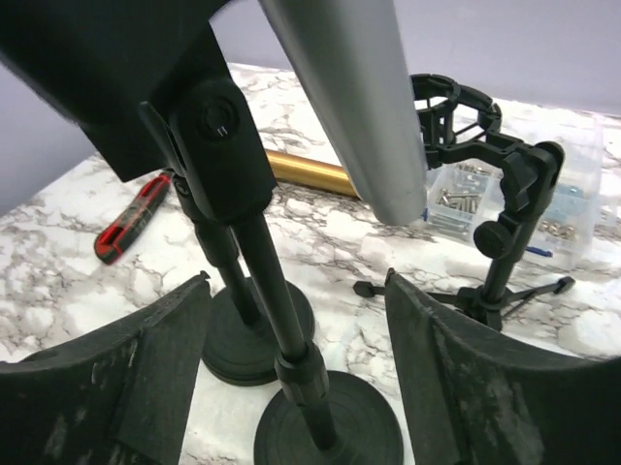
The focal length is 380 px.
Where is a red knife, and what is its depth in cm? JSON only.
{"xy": [114, 239], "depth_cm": 44.4}
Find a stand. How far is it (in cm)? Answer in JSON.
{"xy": [531, 167], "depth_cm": 18.3}
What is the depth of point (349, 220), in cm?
44.4
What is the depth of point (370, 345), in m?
0.335
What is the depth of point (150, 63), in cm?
6.4
